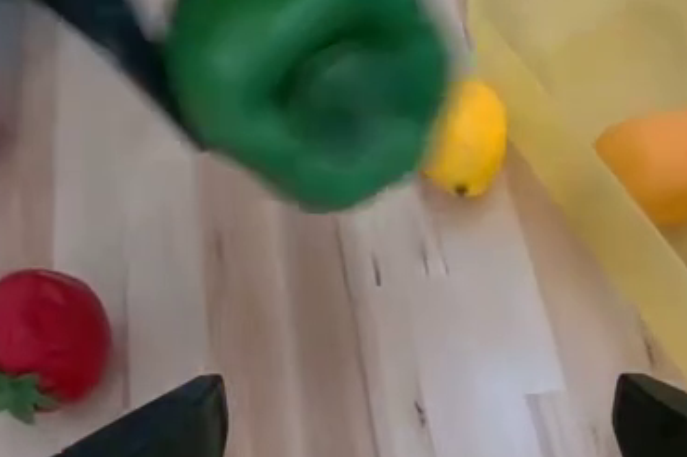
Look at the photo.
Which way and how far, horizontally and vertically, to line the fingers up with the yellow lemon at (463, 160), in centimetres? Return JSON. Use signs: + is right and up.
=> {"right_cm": 3.8, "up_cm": 1.5}
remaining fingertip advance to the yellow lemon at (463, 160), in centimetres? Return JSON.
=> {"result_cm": 21.8}
